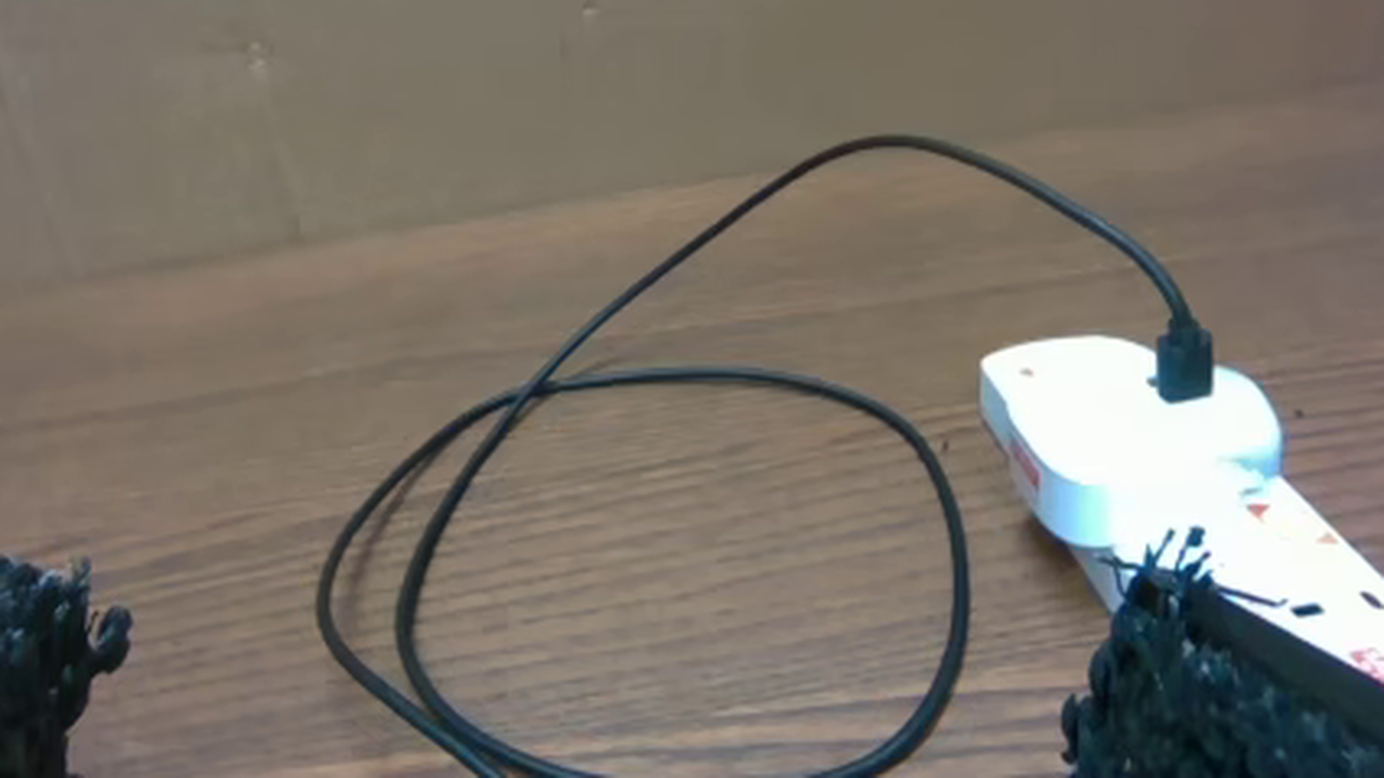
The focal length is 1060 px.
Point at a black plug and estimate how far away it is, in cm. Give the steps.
Pixel: (1186, 340)
Endpoints: (1185, 317), (1185, 398)
Apparent span = 398 − 317 = 81 px
Physical span ≈ 2.4 cm
Distance from the camera = focal length × physical span / apparent span = 1060 × 2.4 / 81 = 31.4 cm
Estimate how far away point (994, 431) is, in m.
0.355
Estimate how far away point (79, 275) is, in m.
0.663
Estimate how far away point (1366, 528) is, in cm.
32.1
